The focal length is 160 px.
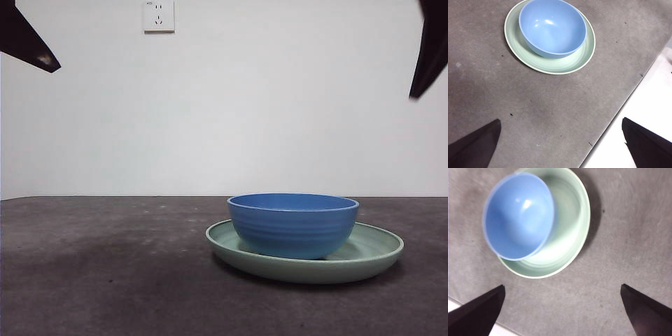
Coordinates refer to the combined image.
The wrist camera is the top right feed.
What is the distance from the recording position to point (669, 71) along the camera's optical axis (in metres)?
0.432

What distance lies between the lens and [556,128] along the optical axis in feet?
1.009

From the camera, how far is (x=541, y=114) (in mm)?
310

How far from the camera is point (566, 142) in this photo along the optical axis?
302 mm

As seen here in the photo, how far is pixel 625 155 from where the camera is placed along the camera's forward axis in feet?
1.054

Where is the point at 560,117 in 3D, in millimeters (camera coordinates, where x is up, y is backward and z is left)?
(-65, -317, 0)

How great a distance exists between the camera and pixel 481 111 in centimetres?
28.7

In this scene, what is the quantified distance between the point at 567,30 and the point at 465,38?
21.3 cm

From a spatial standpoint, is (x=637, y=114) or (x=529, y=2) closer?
(x=529, y=2)

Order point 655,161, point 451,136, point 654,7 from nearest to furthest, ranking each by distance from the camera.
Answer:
point 655,161, point 451,136, point 654,7

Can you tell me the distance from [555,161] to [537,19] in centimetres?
29.5

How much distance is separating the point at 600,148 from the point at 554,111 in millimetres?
113

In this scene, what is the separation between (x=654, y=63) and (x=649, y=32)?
0.328ft

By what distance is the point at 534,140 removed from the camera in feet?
0.953

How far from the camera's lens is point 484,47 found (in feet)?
1.087

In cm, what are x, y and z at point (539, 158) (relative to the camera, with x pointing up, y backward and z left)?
(-12.7, -28.2, 3.6)

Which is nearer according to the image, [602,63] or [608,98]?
[608,98]

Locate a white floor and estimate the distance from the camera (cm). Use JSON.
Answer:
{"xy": [645, 105], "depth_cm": 37.6}
